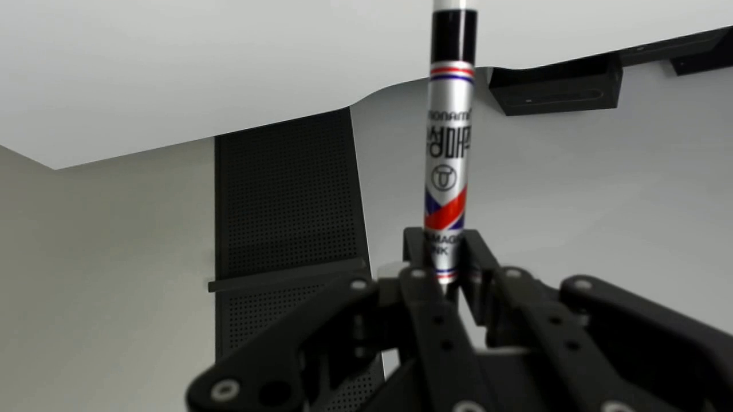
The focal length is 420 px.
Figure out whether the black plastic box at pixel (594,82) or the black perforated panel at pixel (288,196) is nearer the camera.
The black plastic box
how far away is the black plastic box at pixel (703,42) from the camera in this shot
75 centimetres
